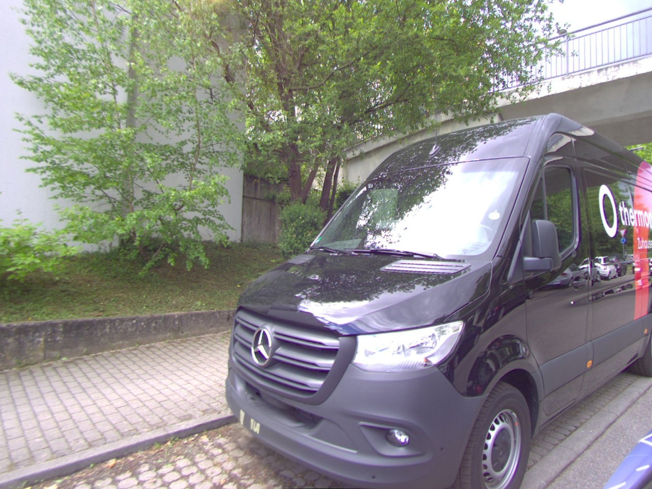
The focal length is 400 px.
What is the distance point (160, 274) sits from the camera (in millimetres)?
7154

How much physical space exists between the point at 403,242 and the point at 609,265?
6.15 feet

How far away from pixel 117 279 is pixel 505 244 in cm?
612

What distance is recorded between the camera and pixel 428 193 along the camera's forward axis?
14.4ft

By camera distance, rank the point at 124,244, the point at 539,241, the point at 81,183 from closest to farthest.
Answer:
the point at 539,241 → the point at 81,183 → the point at 124,244

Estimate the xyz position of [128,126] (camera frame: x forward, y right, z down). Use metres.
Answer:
(5.53, -2.69, -1.54)

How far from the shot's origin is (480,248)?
2463 millimetres

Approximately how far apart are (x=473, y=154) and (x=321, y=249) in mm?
1389

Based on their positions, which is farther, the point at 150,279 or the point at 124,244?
the point at 124,244

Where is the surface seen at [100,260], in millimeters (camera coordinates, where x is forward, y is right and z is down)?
(7281, -4027, 270)

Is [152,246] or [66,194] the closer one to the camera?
[66,194]

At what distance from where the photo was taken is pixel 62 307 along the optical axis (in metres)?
5.25

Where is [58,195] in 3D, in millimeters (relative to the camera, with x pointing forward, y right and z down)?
(6306, -4143, -734)

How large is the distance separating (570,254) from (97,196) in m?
7.43

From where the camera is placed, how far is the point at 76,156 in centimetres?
679

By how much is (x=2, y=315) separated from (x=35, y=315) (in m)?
0.31

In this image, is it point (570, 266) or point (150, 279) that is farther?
point (150, 279)

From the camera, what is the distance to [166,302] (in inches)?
242

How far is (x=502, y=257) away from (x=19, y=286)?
6049 millimetres

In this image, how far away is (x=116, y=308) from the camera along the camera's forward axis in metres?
5.59

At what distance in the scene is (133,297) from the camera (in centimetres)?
607

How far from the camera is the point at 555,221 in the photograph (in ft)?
8.30

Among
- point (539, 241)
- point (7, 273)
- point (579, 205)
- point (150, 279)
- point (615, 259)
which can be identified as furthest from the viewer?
point (150, 279)
